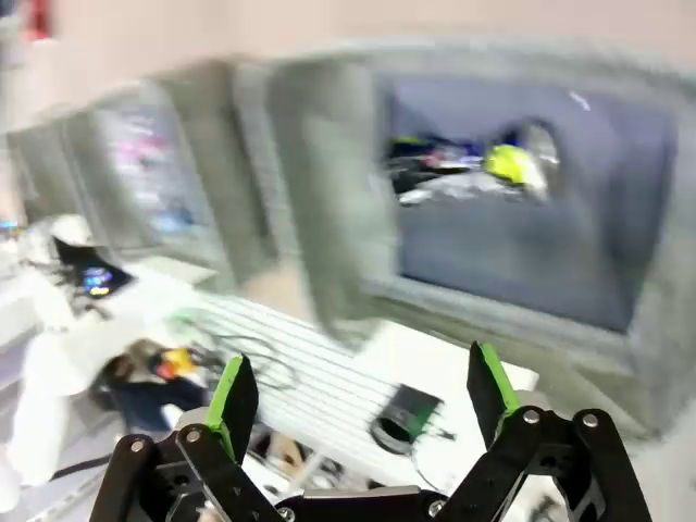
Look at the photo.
When pixel <342, 259> and pixel <152, 149> are compared by distance to the camera, the closer is pixel <342, 259>.
The distance separating pixel <592, 269> and pixel <314, 207> is roughly 21.0 centimetres.
Relative to the camera, pixel <358, 313> sits at a depth of 34.0 centimetres.
Going straight from pixel <152, 149> to pixel <358, 313> covers 30.0 centimetres.
From the lens, pixel <314, 207> is about 29.8 centimetres away.
The distance from the camera to pixel <191, 36> comes out to 34.1 centimetres.
